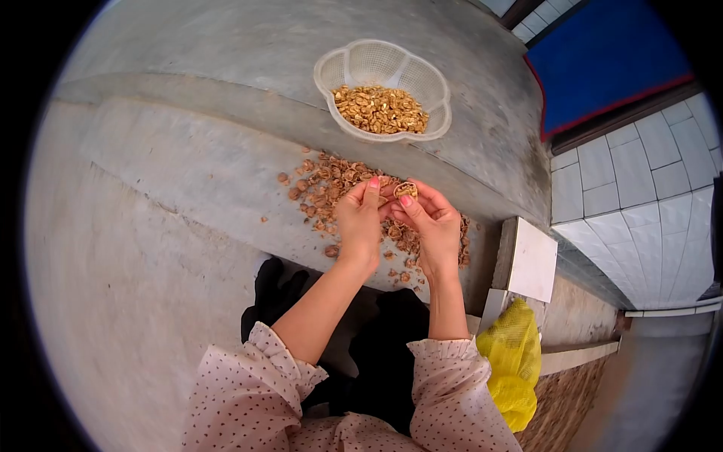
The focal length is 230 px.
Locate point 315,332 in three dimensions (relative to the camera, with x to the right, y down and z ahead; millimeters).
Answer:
(-70, 113, 232)

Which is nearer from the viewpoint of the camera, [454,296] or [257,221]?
[454,296]

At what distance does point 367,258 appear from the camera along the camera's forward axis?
264mm

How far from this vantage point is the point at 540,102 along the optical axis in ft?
2.340

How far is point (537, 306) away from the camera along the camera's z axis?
58.3cm

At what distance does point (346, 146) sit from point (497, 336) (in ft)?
2.022

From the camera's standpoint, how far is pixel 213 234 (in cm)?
60.3

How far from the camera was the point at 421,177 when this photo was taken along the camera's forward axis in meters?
0.572

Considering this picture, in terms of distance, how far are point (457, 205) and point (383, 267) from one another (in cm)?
29.3

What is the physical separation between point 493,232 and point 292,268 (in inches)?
25.69

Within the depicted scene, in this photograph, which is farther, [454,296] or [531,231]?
[531,231]

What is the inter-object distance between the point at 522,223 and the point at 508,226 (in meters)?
0.049

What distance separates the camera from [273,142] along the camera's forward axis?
21.71 inches

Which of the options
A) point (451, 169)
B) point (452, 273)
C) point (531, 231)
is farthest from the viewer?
point (531, 231)

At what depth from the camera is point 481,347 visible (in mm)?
504

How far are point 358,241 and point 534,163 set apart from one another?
66.9 cm

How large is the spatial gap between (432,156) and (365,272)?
0.321 metres

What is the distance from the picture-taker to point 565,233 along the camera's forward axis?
0.596 meters

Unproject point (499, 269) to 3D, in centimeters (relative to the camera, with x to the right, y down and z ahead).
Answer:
(34.5, 11.1, 59.3)

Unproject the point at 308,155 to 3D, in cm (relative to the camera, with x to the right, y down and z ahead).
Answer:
(-19.0, -20.2, 58.2)

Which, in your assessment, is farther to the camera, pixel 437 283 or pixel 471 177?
pixel 471 177

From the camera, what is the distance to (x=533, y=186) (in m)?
0.578

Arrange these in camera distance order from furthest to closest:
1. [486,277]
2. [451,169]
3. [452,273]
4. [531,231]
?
[486,277] → [531,231] → [451,169] → [452,273]
